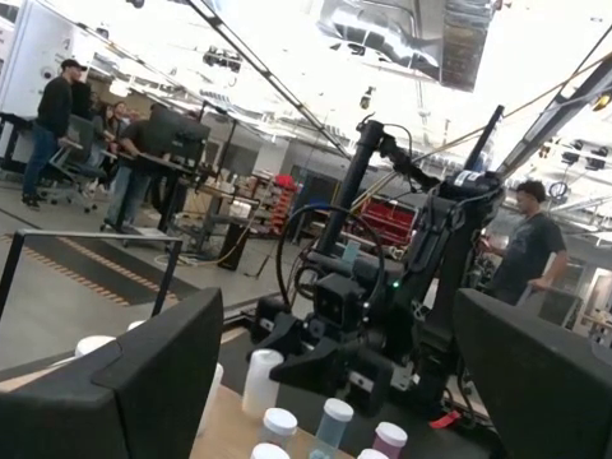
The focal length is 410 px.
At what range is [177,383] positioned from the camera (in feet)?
0.249

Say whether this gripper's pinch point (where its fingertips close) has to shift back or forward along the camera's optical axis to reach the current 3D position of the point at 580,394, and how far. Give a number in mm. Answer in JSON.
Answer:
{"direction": "back", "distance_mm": 45}

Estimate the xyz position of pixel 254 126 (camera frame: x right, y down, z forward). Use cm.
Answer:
(-56.6, -112.2, 452.4)

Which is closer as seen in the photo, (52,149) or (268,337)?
(268,337)

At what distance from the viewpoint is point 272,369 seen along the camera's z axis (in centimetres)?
39.5

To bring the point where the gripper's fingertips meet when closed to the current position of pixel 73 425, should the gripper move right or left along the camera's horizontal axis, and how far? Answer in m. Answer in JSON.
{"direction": "left", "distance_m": 0.036}

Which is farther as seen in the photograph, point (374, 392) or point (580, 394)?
point (374, 392)

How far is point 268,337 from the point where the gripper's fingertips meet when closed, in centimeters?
33.0

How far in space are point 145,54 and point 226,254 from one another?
252.0cm

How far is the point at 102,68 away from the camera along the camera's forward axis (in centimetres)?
436.9

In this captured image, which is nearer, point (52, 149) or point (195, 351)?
point (195, 351)

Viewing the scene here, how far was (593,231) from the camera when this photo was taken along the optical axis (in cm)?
410.2

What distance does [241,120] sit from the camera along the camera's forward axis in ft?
14.814

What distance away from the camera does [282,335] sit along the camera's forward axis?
1.373 ft

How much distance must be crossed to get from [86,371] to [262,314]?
1.330 feet

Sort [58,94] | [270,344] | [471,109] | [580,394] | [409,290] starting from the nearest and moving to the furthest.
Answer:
[580,394]
[270,344]
[409,290]
[58,94]
[471,109]

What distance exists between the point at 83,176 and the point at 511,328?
3972mm

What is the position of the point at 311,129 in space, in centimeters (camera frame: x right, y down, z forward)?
(6.0, -107.7, 446.1)

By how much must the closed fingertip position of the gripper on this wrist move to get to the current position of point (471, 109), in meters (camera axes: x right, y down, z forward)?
(1.607, -1.200, 3.941)

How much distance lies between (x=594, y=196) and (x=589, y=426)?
4862 millimetres

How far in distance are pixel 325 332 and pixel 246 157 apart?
4354 mm

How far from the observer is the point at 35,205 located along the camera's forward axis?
337.8cm

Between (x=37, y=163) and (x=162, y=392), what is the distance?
3961 millimetres

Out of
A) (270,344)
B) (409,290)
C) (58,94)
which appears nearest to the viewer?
(270,344)

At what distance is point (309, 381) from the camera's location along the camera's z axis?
0.404m

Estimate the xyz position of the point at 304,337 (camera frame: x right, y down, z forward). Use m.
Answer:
(-0.002, 0.112, 0.428)

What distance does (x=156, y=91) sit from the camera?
455.1 cm
